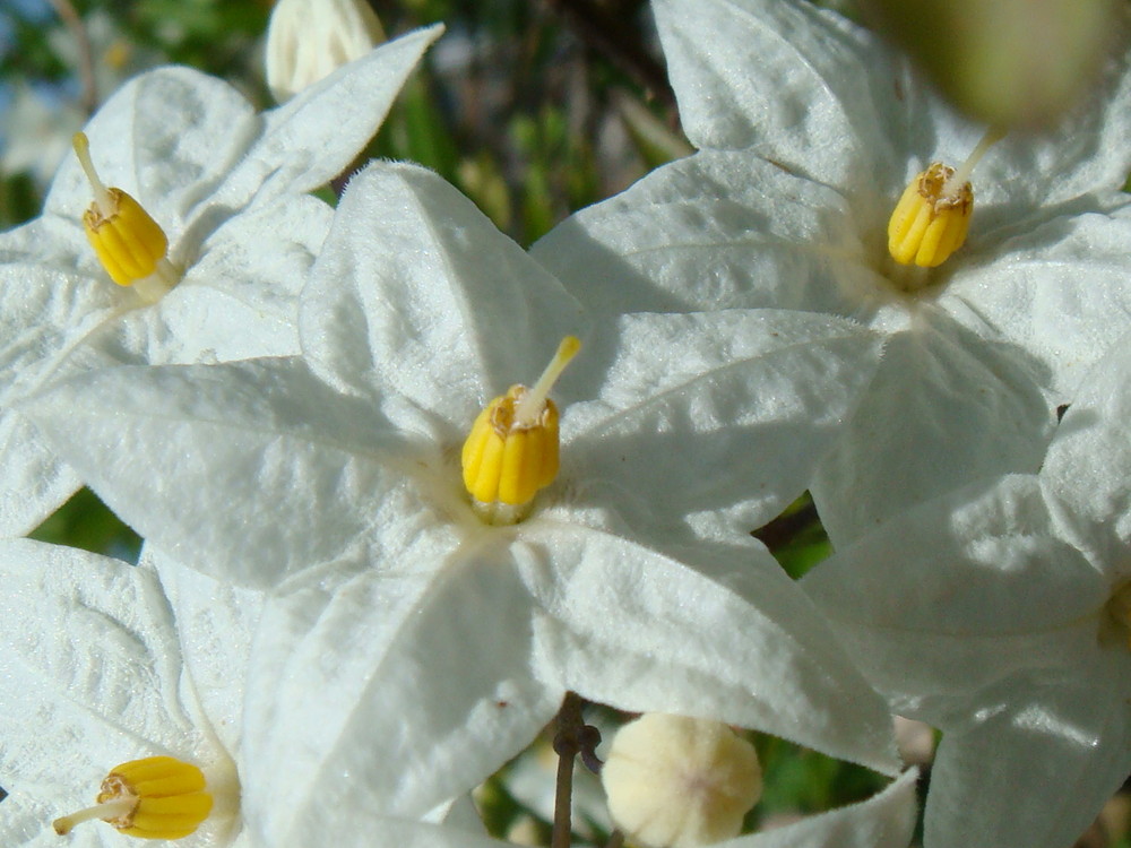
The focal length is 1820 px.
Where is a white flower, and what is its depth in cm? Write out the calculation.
Position in the image: (421, 538)
Edges: (41, 403), (882, 708)
Size in pixels = √((882 - 41)² + (708 - 403)²) = 895 px
True size ≈ 2.6 cm
Distance = focal length · true size / size in pixels = 1820 · 2.6 / 895 = 5.3 cm
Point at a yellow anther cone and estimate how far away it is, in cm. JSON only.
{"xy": [516, 447], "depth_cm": 5.1}
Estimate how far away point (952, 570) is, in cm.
5.5
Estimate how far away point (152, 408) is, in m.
0.050
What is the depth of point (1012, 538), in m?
0.056
